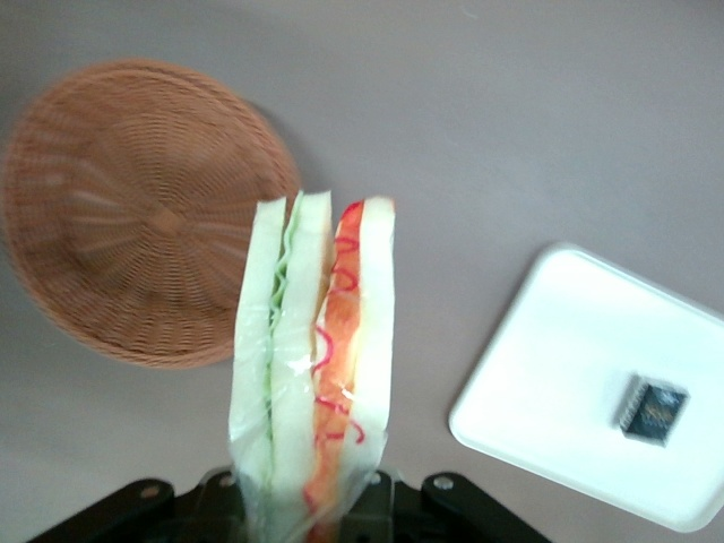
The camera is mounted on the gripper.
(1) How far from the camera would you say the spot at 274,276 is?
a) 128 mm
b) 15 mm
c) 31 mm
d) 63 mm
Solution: a) 128 mm
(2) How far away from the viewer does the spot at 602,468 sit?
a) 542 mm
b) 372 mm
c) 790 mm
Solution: a) 542 mm
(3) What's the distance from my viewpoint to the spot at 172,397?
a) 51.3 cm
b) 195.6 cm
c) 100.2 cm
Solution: a) 51.3 cm
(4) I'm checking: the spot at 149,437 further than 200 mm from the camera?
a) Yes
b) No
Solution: a) Yes
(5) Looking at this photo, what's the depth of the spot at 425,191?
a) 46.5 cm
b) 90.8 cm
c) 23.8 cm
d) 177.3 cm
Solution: a) 46.5 cm
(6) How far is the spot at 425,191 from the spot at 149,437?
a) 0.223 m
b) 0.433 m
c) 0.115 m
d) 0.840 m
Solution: b) 0.433 m
